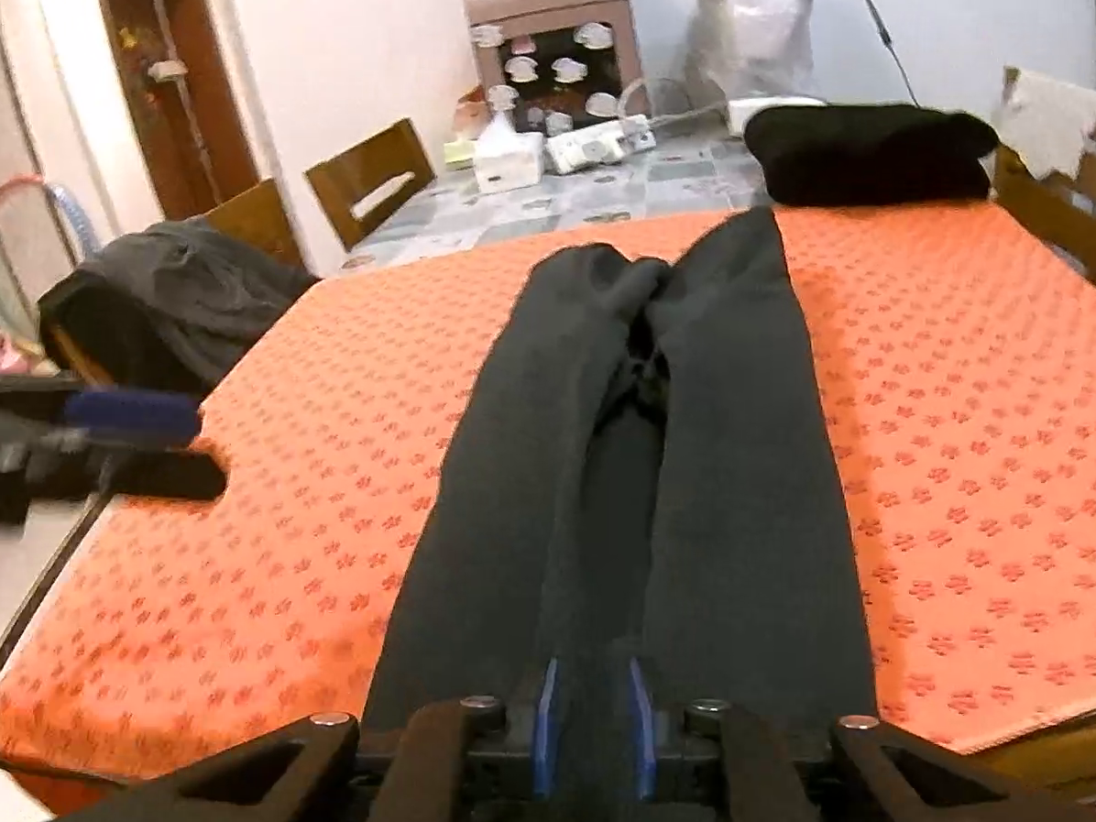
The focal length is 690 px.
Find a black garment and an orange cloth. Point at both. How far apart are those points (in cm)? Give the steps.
Black garment: at (706, 565), depth ≈ 25.9 cm
Orange cloth: at (1072, 536), depth ≈ 25.9 cm
Gap in the image plane ≈ 17.8 cm
Depth gap = 25.9 - 25.9 = 0.0 cm
Total distance = sqrt(gap in the image plane^2 + depth gap^2) = sqrt(17.8^2 + 0.0^2) = 17.8 cm
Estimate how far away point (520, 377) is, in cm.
35.8
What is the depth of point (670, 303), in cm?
42.0
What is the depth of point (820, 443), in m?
0.304
